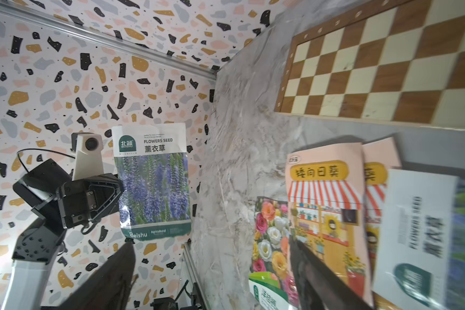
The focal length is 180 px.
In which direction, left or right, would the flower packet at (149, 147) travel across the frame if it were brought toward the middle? right
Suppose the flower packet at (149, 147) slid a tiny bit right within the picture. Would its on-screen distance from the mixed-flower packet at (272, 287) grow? no
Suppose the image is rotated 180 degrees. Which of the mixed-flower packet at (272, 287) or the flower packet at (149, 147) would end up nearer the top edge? the mixed-flower packet
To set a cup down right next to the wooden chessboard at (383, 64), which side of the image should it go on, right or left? right
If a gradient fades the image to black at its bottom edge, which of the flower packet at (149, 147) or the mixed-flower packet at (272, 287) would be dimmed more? the mixed-flower packet
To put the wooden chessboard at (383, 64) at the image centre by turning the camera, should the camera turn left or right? right
